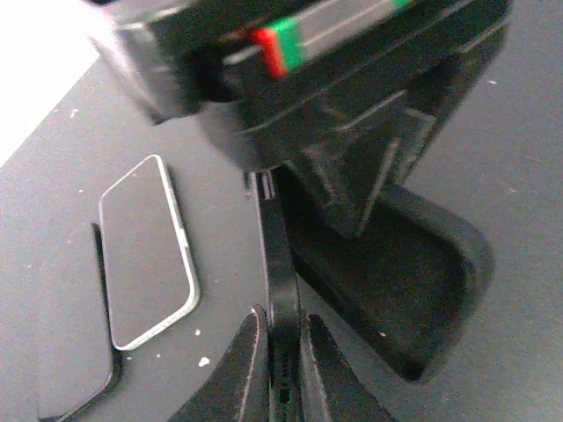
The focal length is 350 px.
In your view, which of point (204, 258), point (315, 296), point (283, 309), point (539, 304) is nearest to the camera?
point (283, 309)

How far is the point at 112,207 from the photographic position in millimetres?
290

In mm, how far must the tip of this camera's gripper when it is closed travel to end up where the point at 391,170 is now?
58

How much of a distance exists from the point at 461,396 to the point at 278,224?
0.347 feet

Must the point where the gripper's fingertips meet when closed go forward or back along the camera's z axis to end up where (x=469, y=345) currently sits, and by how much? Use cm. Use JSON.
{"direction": "forward", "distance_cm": 4.5}

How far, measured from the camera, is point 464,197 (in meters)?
0.17

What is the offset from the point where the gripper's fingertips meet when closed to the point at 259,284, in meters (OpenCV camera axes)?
(-0.014, 0.008, 0.105)

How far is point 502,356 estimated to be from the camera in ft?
0.44

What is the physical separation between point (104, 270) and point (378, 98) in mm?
264

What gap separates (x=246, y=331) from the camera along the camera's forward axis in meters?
0.08

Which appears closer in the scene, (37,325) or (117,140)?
(37,325)

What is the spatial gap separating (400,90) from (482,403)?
0.418 feet

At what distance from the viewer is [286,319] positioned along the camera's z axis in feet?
0.27

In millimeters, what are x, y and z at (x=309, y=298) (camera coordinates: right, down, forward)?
(14, 45, 182)

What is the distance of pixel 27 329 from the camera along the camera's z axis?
11.39 inches

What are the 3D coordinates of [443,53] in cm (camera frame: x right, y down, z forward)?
(3.2, -3.2, 6.9)

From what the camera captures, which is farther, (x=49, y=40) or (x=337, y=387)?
(x=49, y=40)

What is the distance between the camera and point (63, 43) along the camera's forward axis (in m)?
0.46

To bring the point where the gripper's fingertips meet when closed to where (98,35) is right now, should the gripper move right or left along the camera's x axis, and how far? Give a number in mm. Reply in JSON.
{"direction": "left", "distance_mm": 25}

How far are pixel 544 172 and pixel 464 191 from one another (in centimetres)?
3.3

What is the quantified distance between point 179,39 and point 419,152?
80 millimetres

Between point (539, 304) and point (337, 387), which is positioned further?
point (539, 304)

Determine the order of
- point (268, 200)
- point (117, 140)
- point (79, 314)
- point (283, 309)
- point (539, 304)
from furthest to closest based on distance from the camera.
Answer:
point (117, 140) > point (79, 314) > point (539, 304) > point (268, 200) > point (283, 309)

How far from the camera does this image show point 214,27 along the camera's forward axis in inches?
1.67

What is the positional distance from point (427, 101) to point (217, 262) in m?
0.17

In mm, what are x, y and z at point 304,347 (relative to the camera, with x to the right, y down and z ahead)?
(5, 29, 76)

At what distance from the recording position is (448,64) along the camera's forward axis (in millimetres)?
76
